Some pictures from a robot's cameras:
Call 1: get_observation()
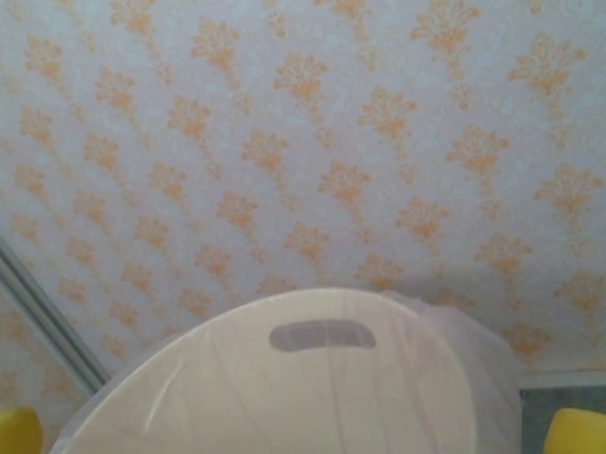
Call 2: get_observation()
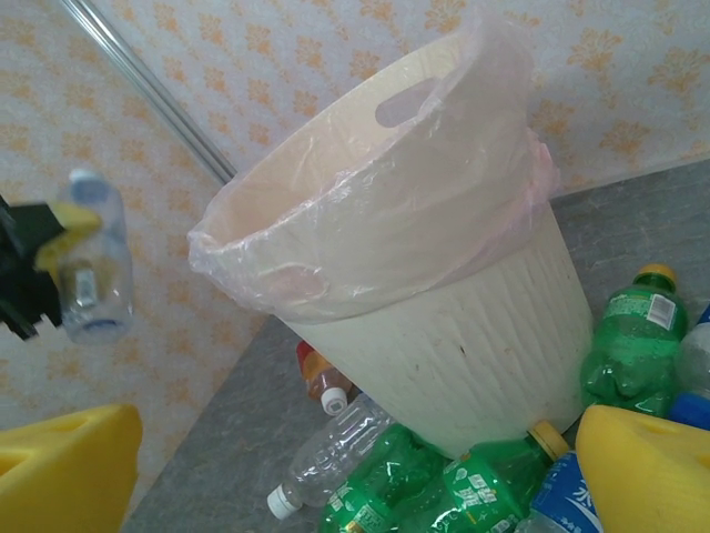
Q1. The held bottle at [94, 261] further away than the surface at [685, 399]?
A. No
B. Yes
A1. B

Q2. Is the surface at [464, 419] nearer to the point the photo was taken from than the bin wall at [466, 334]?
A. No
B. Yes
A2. A

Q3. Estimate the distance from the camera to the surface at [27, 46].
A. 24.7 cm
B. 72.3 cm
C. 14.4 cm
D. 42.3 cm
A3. B

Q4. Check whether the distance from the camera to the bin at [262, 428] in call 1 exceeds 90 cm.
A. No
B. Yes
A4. A

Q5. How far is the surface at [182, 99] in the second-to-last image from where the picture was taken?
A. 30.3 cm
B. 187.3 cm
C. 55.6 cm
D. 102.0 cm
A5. C

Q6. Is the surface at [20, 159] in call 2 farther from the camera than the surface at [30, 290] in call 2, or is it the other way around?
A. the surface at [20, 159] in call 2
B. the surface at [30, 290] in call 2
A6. A

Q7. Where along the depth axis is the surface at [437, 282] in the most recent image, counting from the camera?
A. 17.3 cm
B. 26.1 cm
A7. B

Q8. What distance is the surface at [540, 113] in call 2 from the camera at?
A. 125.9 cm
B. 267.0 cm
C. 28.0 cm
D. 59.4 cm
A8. D

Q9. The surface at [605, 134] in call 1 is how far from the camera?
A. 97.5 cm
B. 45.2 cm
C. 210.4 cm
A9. B

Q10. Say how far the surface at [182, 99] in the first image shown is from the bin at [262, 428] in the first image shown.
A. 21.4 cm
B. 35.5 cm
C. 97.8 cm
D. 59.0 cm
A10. B

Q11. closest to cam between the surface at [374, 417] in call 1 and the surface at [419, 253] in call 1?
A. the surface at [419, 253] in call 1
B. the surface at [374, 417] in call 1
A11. B

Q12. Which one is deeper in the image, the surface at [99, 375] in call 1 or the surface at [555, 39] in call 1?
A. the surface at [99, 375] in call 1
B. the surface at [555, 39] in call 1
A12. A

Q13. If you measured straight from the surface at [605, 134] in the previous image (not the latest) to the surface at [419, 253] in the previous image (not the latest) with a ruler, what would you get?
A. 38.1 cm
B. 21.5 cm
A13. B

